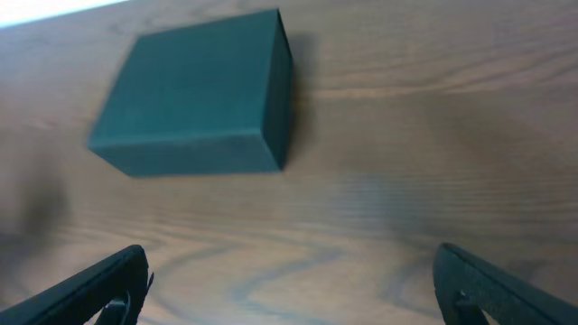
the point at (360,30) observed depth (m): 0.41
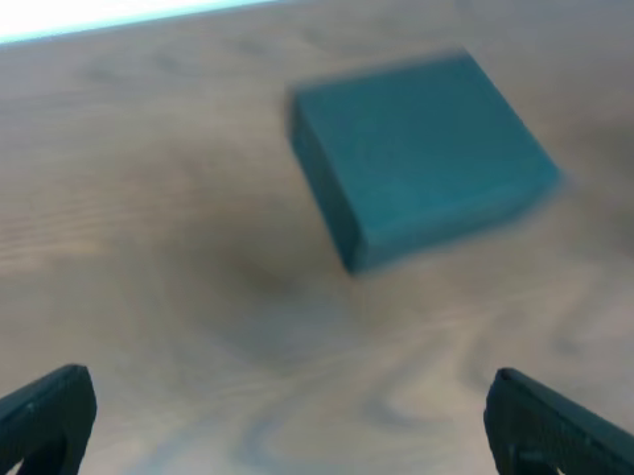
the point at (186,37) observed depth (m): 0.57
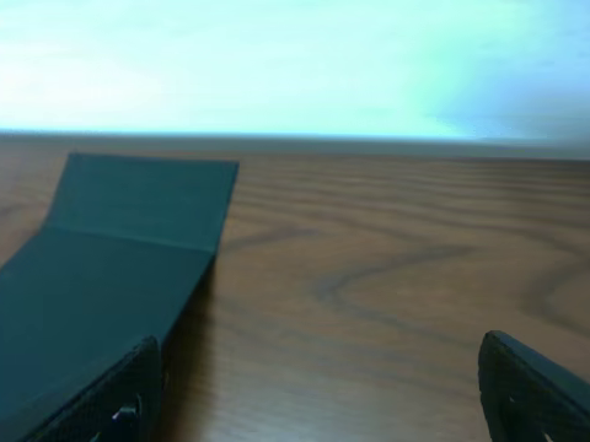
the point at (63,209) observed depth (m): 0.40
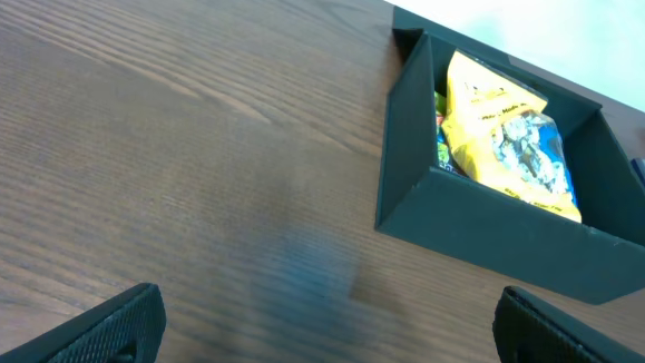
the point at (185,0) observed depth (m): 0.37
